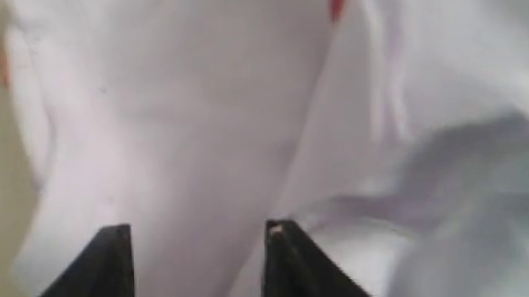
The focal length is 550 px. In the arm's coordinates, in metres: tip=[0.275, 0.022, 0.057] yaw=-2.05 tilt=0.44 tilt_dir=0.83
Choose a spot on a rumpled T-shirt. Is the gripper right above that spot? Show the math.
Rumpled T-shirt: pixel (203, 97)
Where the gripper would land: (289, 157)
Offset right in the image ≈ -0.034 m
Offset up in the image ≈ 0.017 m
Image right, in the arm's axes = (cos(yaw), sin(yaw)) = (cos(-2.05), sin(-2.05)) = (-0.461, -0.887)
Image up, in the arm's axes = (-sin(yaw), cos(yaw)) = (0.887, -0.461)
Move = offset right × image right + offset up × image up = -0.034 × (-0.461, -0.887) + 0.017 × (0.887, -0.461) = (0.031, 0.022) m
New position = tip + move = (0.275, 0.022) + (0.031, 0.022) = (0.306, 0.044) m
Distance to move = √(0.031² + 0.022²) = 0.038 m
Lined up (within 0.02 m)? 0.038 ≥ 0.02, so no
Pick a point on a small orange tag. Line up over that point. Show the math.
Small orange tag: pixel (2, 66)
Where the gripper would land: (289, 157)
Offset right in the image ≈ -0.130 m
Offset up in the image ≈ 0.021 m
Image right, in the arm's axes = (cos(yaw), sin(yaw)) = (cos(-2.05), sin(-2.05)) = (-0.461, -0.887)
Image up, in the arm's axes = (-sin(yaw), cos(yaw)) = (0.887, -0.461)
Move = offset right × image right + offset up × image up = -0.130 × (-0.461, -0.887) + 0.021 × (0.887, -0.461) = (0.079, 0.106) m
New position = tip + move = (0.275, 0.022) + (0.079, 0.106) = (0.354, 0.128) m
Distance to move = √(0.079² + 0.106²) = 0.132 m
Lined up before the move (within 0.02 m)? 0.132 ≥ 0.02, so no
